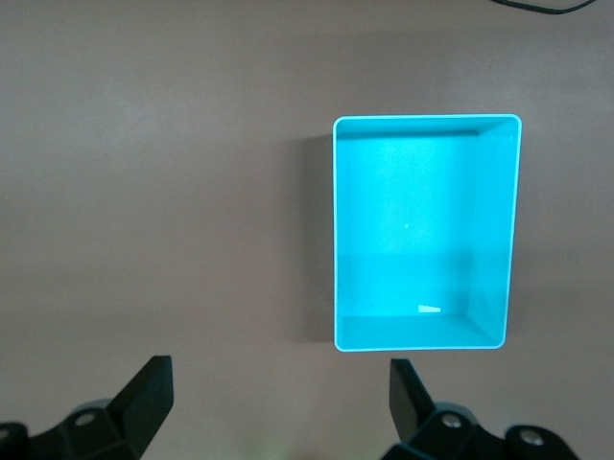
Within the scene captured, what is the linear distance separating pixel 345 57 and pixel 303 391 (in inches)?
21.23

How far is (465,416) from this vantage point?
0.348 feet

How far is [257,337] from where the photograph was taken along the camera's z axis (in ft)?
2.017

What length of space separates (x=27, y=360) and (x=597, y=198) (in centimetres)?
97.0

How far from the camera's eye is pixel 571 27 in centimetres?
53.8

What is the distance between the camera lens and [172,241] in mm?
593

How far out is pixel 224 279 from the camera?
1.971 ft

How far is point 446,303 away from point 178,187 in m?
0.465

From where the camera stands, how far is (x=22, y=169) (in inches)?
22.79

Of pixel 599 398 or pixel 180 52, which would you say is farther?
pixel 599 398

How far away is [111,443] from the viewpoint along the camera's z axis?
0.096m

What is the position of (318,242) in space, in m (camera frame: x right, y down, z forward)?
(0.014, 0.018, 0.591)

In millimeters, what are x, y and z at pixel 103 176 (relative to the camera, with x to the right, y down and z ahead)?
(-324, -86, 579)

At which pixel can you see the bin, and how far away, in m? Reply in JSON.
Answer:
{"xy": [427, 332], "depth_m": 0.554}

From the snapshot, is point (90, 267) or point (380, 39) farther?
point (90, 267)

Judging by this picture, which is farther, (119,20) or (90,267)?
(90,267)

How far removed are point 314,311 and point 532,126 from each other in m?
0.444

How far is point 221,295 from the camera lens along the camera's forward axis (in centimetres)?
60.5
